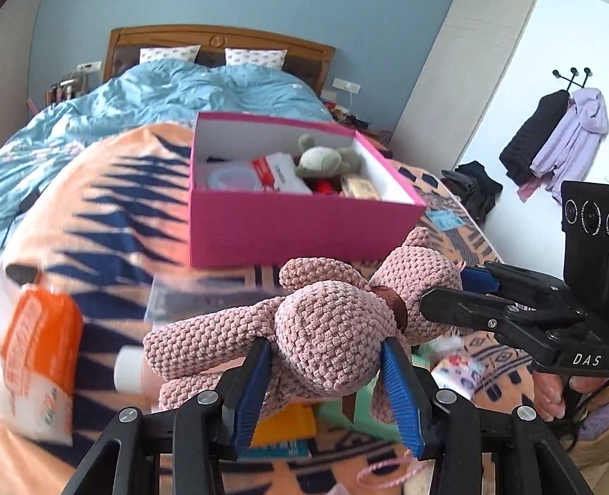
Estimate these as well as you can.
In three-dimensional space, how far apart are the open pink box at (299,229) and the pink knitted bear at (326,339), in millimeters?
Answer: about 218 mm
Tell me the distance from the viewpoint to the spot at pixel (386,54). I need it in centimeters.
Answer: about 194.5 cm
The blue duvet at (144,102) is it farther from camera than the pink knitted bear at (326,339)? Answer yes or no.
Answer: yes
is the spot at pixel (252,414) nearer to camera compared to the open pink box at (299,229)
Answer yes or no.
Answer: yes
